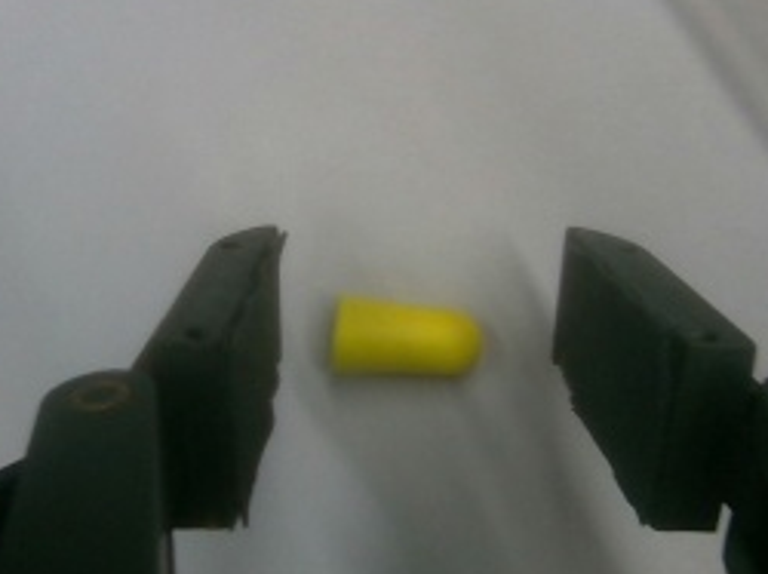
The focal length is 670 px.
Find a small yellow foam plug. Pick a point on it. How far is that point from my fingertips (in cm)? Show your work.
Where the fingertips would meet: pixel (411, 268), depth ≈ 11.2 cm
Small yellow foam plug: pixel (403, 333), depth ≈ 11.1 cm
Ahead = object depth - fingertip depth = 11.1 - 11.2 = -0.1 cm
Right of the fingertips ≈ -0.1 cm
Down from the fingertips ≈ 1.1 cm
Straight-line distance = √(ahead² + right² + down²) = √((-0.1)² + (-0.1)² + 1.1²) = 1.1 cm
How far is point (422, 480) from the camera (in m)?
0.11
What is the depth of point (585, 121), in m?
0.13
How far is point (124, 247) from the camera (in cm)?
12.3
